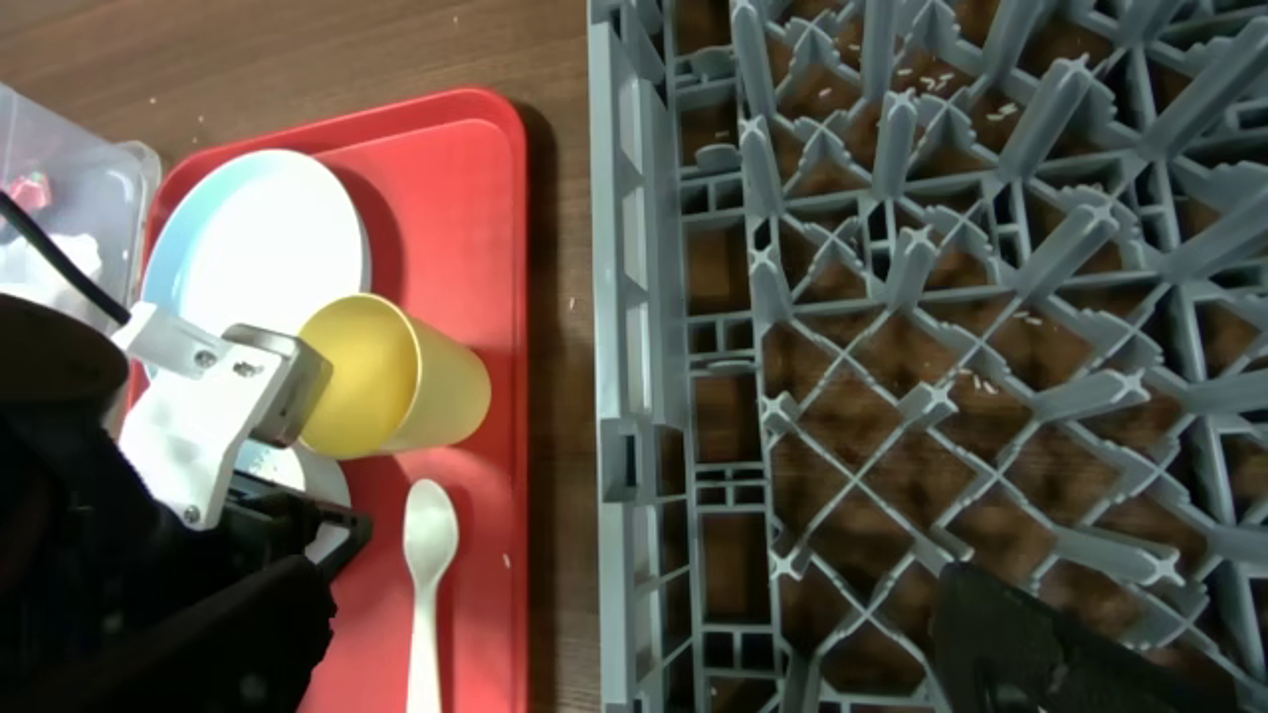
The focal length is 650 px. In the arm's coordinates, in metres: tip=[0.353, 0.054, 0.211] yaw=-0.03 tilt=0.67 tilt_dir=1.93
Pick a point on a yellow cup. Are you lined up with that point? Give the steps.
Yellow cup: pixel (371, 422)
Spot straight below the gripper: (761, 515)
Error right in the image ≈ -0.189 m
Error up in the image ≈ 0.042 m
Image right, in the arm's axes = (cos(yaw), sin(yaw)) = (cos(-0.03), sin(-0.03)) = (1.000, -0.030)
Image up, in the arm's axes = (-sin(yaw), cos(yaw)) = (0.030, 1.000)
Move = error right × image right + error up × image up = -0.189 × (1.000, -0.030) + 0.042 × (0.030, 1.000) = (-0.188, 0.048) m
Goal = tip + move = (0.353, 0.054) + (-0.188, 0.048) = (0.165, 0.102) m
Length of the move = √((-0.188)² + 0.048²) = 0.194 m
Lined up (within 0.02 m)? 0.194 ≥ 0.02, so no
